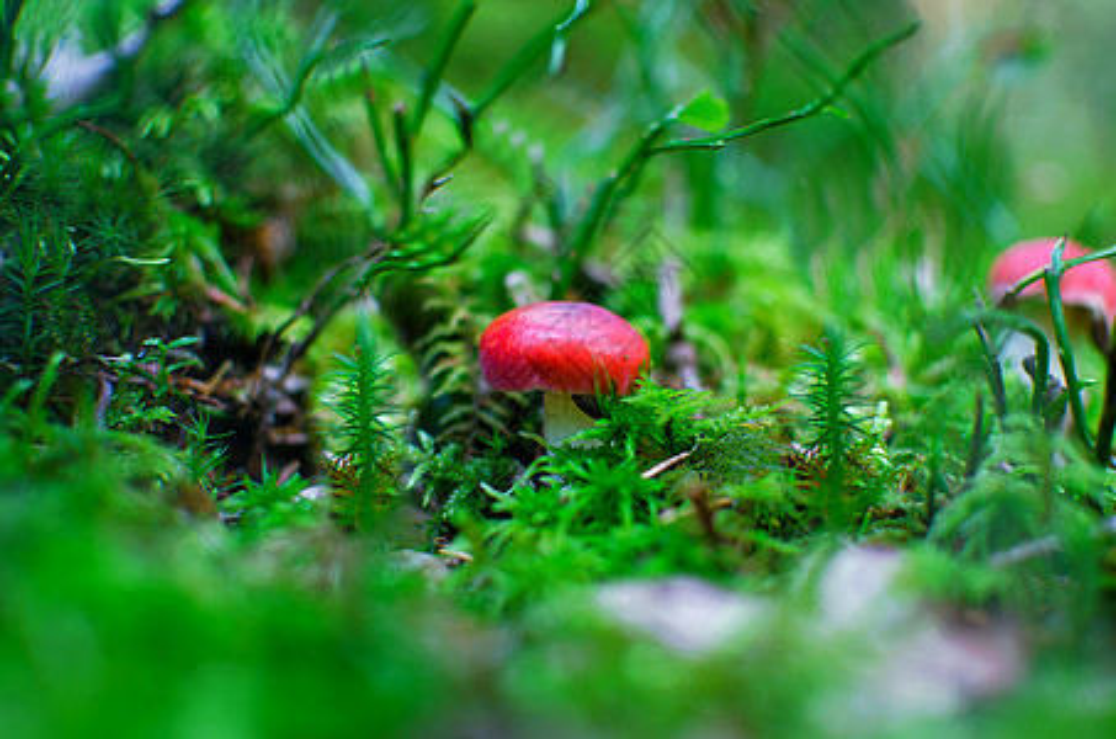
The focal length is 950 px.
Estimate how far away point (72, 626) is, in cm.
12.5
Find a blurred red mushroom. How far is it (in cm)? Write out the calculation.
Location: (562, 358)
Endpoints: (481, 355), (646, 363)
Size in pixels = √((646 - 481)² + (363 - 355)²) = 165 px
True size ≈ 3.7 cm
Distance from the camera = focal length × true size / size in pixels = 950 × 3.7 / 165 = 21.3 cm
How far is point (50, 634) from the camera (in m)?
0.12
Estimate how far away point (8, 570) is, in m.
0.13
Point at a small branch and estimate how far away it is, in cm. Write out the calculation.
Location: (804, 109)
Endpoints: (654, 153), (917, 28)
Size in pixels = √((917 - 654)² + (153 - 28)²) = 291 px
True size ≈ 6.6 cm
Distance from the camera = focal length × true size / size in pixels = 950 × 6.6 / 291 = 21.5 cm
